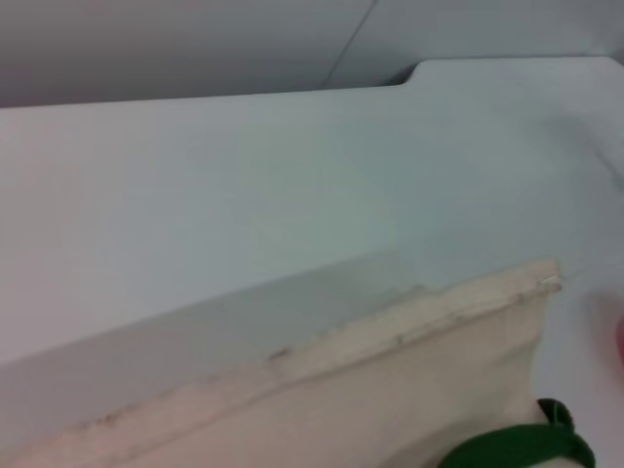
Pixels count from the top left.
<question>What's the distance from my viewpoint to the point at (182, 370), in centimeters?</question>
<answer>Approximately 26.4 centimeters.</answer>
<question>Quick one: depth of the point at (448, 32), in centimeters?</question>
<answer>It's 47.4 centimeters away.</answer>
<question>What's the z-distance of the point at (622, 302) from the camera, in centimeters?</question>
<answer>The camera is 43.7 centimeters from the point at (622, 302).</answer>
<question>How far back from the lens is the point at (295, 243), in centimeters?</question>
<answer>I'd estimate 33.1 centimeters.</answer>
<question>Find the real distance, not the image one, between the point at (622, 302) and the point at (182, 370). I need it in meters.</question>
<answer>Roughly 0.334 meters.</answer>
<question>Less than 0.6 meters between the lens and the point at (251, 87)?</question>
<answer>Yes.</answer>
